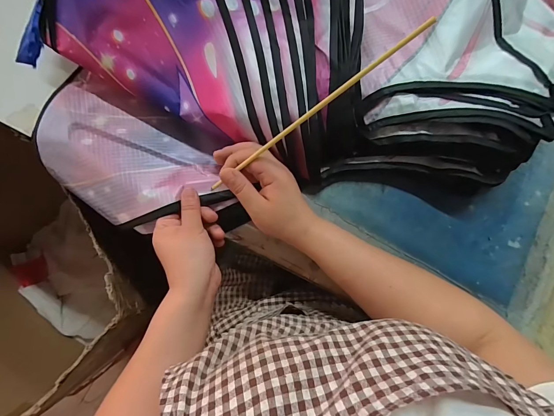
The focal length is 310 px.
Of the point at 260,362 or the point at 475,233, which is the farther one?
the point at 475,233

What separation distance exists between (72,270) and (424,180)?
110.9 cm

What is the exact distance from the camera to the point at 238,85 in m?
0.358

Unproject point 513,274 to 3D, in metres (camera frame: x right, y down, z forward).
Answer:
(0.320, 0.089, 0.416)

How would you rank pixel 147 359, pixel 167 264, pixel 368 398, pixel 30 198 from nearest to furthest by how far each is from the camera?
pixel 368 398, pixel 147 359, pixel 167 264, pixel 30 198

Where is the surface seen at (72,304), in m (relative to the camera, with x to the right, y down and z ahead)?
(-0.667, 0.314, 1.006)

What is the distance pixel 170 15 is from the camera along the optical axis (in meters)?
0.362

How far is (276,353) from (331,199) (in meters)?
0.243

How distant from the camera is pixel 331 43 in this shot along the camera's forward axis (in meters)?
0.367

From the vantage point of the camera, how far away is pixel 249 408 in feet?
0.629

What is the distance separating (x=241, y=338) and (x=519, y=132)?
360 mm

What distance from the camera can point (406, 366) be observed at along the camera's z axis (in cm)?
19.9

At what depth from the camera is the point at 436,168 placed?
0.392 meters

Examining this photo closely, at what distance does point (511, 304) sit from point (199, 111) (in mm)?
479

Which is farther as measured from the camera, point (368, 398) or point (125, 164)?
point (125, 164)

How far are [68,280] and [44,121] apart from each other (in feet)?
2.641

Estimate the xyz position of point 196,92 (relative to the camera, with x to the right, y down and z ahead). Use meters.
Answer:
(-0.096, -0.139, 0.369)

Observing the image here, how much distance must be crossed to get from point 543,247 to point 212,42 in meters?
0.510

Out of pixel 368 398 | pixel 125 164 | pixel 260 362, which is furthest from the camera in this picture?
pixel 125 164

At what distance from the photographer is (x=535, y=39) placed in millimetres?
379

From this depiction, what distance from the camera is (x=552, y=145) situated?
43.5 cm

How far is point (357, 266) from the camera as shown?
1.127ft
